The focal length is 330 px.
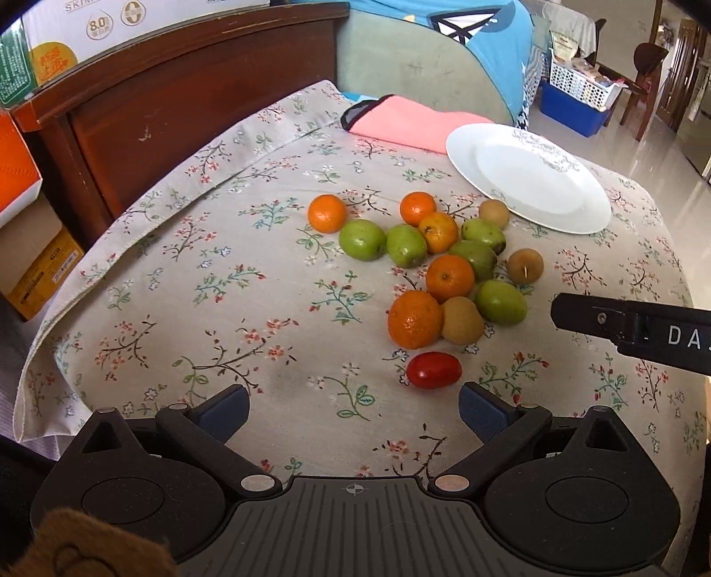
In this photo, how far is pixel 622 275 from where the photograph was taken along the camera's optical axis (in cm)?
23.9

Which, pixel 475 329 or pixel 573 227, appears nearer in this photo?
pixel 475 329

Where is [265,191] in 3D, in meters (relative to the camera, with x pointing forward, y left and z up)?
(0.294, 0.087, 0.110)

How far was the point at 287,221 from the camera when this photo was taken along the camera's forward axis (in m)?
0.26

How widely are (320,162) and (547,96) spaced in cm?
174.6

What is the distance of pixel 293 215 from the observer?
267 mm

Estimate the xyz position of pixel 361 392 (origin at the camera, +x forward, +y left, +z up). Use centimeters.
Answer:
(18.0, -0.3, -4.7)

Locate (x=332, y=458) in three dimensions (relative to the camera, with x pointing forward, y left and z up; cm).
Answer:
(15.7, 1.2, -7.7)

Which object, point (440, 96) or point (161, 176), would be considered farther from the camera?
point (440, 96)

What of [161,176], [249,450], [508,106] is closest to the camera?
[249,450]

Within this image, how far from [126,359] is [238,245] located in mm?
124

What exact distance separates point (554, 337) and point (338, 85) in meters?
0.55

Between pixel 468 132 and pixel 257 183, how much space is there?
25.3cm

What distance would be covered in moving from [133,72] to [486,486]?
13.67 inches

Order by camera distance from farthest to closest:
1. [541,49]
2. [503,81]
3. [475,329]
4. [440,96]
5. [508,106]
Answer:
1. [541,49]
2. [440,96]
3. [508,106]
4. [503,81]
5. [475,329]

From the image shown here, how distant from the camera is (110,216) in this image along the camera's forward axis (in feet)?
0.84

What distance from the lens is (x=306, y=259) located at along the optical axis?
9.51 inches

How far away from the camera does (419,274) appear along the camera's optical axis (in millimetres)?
234

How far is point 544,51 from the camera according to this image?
1.17m

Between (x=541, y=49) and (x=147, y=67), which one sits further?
(x=541, y=49)

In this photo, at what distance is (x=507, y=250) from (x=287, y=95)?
1.196 feet

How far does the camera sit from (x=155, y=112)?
0.24 m

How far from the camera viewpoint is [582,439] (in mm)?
68
